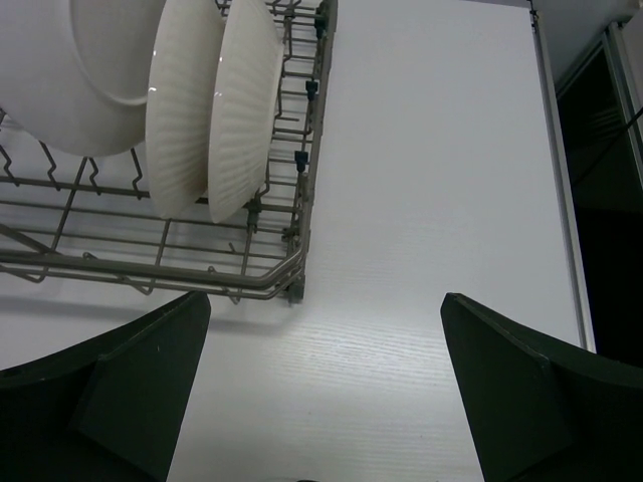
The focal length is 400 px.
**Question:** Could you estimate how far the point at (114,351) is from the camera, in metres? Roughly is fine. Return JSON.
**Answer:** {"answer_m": 0.09}

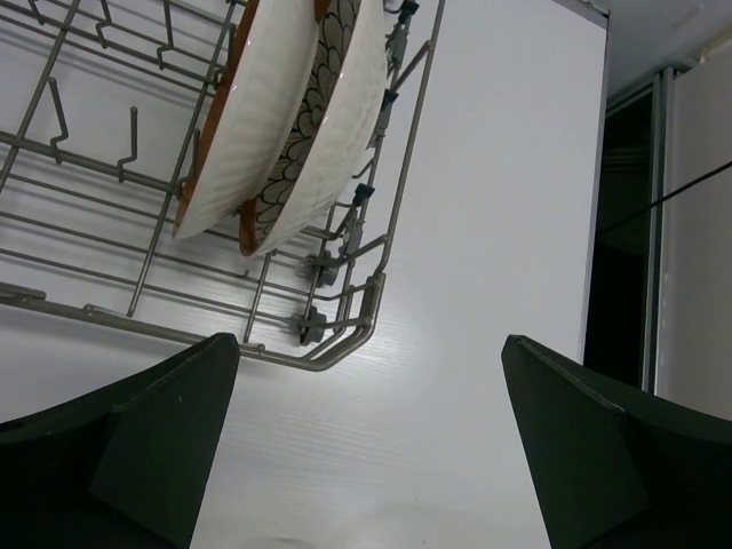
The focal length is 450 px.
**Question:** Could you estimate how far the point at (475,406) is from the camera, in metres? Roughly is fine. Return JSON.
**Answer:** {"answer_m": 0.46}

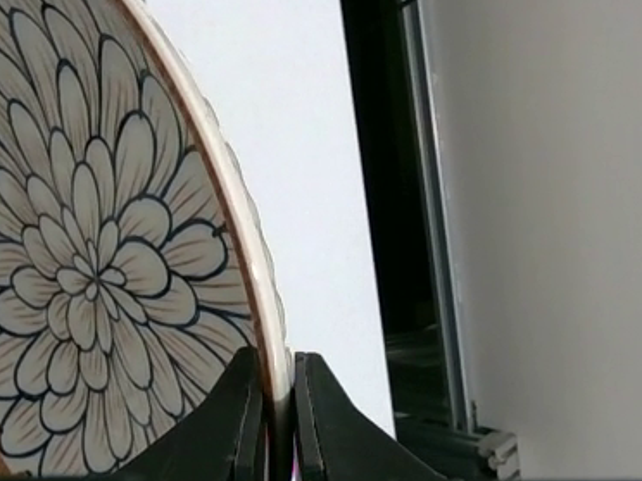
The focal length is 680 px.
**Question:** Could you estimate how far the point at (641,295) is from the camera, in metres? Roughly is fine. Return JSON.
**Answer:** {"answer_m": 0.66}

